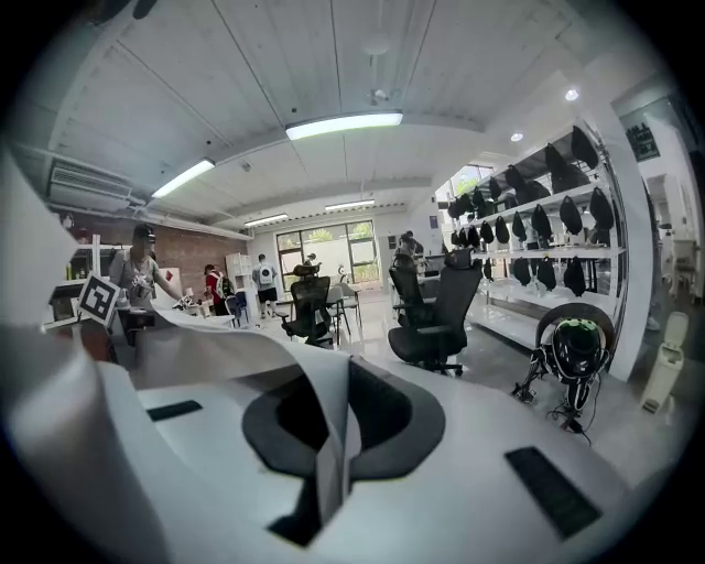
Operator: Give the depth of the spot at pixel (488,214) relative to the camera. Answer in metres. Number only.
Robot: 1.57
Operator: Give the depth of the spot at pixel (210,166) relative to the camera. Answer in metres. Number only.
Robot: 1.40
Operator: Give the depth of the spot at pixel (434,358) relative to the camera. Answer in metres. Number only.
Robot: 0.99
Operator: Give the depth of the spot at pixel (426,179) relative to the camera. Answer in metres. Number only.
Robot: 3.29
Operator: Give the depth of the spot at pixel (246,162) relative to the camera. Answer in metres. Number only.
Robot: 1.97
Operator: Give the depth of the spot at pixel (229,321) relative to the camera. Answer in metres. Number only.
Robot: 1.26
